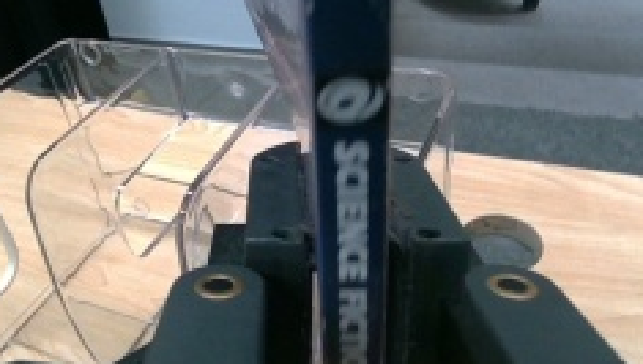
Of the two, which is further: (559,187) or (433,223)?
(559,187)

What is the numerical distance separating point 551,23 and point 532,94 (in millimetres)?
410

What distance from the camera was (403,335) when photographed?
0.08 meters

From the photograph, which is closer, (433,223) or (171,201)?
(433,223)

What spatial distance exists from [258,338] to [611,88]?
1.71 meters

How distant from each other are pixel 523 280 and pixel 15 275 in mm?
388

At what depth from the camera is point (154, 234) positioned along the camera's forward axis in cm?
41.5

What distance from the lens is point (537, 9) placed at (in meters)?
1.94

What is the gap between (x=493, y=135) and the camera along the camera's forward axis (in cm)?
149.0

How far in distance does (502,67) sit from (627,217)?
1.41 meters

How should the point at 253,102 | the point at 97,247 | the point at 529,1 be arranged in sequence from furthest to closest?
the point at 529,1 → the point at 97,247 → the point at 253,102

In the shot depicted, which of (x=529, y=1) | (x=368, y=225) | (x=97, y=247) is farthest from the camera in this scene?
(x=529, y=1)

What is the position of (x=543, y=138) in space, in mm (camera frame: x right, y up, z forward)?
(528, 107, 1459)

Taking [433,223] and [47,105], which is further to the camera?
[47,105]

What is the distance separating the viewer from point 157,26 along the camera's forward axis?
182.3 centimetres

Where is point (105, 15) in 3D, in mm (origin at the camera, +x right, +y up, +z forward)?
(-697, 538, 1847)

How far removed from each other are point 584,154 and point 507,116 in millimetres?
216

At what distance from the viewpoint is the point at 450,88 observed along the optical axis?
27.1 cm

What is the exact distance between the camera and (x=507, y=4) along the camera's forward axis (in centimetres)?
198.9

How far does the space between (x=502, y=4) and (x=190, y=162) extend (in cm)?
177.9

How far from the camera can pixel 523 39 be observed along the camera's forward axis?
1813mm

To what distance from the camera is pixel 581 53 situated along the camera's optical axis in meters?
1.72

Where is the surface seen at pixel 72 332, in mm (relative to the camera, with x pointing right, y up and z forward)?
(-152, -92, 358)
